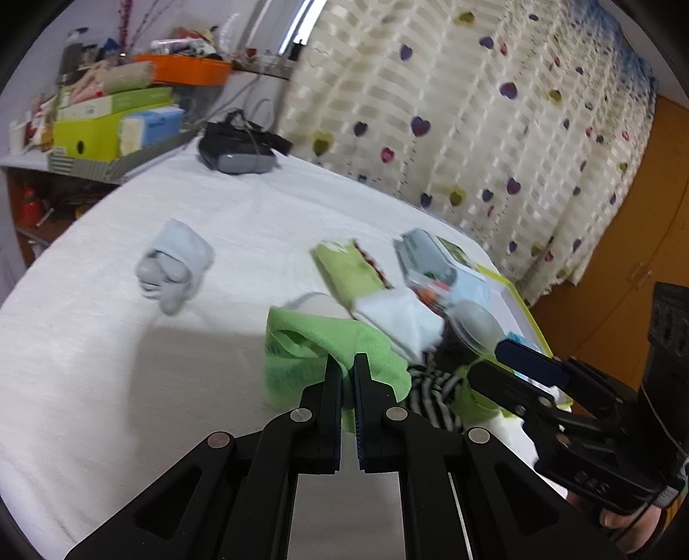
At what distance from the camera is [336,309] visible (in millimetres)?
195

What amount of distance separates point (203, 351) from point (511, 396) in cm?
19.8

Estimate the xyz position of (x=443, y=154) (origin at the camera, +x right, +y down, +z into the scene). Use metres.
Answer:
(0.288, -0.403, 0.658)

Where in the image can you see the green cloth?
(309, 349)

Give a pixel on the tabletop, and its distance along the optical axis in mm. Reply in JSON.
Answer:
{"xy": [128, 345], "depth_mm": 143}

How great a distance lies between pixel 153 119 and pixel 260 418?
0.497 meters

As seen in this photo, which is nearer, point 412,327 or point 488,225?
point 412,327

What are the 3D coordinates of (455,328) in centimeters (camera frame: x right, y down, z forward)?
(10.3, 3.4, 23.1)

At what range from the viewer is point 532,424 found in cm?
9.2

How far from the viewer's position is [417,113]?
2.080ft

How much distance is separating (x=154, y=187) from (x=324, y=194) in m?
0.292

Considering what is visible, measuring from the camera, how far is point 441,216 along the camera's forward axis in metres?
0.846

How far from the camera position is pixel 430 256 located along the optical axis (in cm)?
32.3

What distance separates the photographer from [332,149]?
2.129 ft

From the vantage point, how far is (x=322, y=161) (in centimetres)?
66.8

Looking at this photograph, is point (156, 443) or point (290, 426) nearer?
point (290, 426)

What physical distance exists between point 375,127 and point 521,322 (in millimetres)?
604

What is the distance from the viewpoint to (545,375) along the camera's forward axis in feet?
0.450

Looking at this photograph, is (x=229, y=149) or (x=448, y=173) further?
(x=448, y=173)
